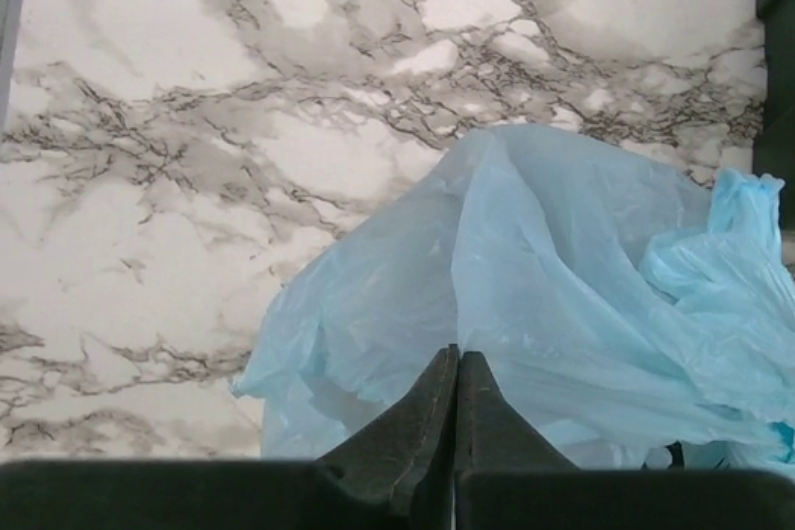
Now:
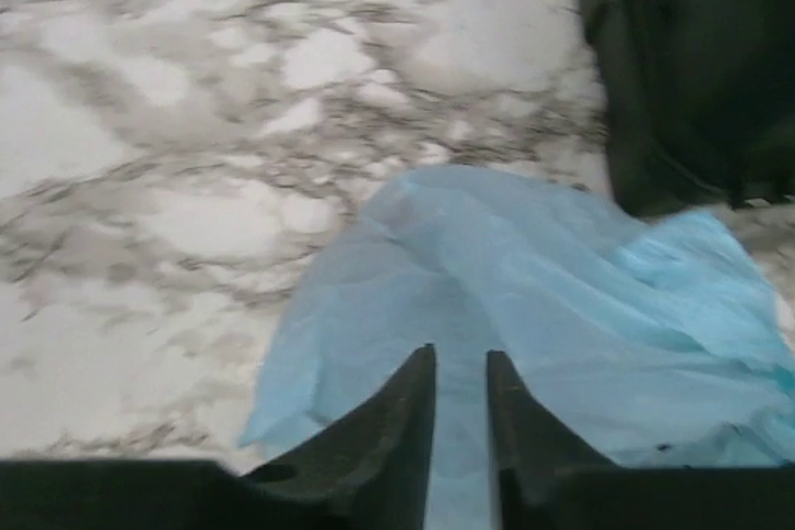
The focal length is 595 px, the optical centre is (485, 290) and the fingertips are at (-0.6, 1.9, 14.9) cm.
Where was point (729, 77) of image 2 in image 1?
out of view
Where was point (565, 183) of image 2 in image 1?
[699, 176]
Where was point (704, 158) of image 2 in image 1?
out of view
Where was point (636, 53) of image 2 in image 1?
out of view
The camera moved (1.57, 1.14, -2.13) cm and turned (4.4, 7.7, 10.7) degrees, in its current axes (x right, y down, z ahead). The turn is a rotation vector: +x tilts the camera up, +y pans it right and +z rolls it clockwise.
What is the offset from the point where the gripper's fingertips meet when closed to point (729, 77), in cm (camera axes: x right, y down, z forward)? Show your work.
Match in image 1: out of view, so can't triangulate
Depth by eye ≈ 24.2 cm
Right of the camera = (x - centre x) * depth / focal length = (729 - 485) * 24.2 / 595 = 9.9 cm
Down from the camera = (y - centre y) * depth / focal length = (77 - 290) * 24.2 / 595 = -8.7 cm
From the fingertips = (right, down, depth) - fingertips = (9.9, -8.7, 24.2) - (-0.6, 1.9, 14.9) = (10.5, -10.6, 9.3) cm
If I closed now, would that point be between the fingertips? no
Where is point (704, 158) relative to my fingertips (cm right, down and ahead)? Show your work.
Match in image 1: out of view, so can't triangulate
Depth by eye ≈ 27.1 cm
Right of the camera ≈ 10.1 cm
Down from the camera ≈ -6.1 cm
From the fingertips = (right, down, depth) - fingertips = (10.1, -6.1, 27.1) - (-0.6, 1.9, 14.9) = (10.7, -8.0, 12.2) cm
If I closed now, would that point be between the fingertips? no
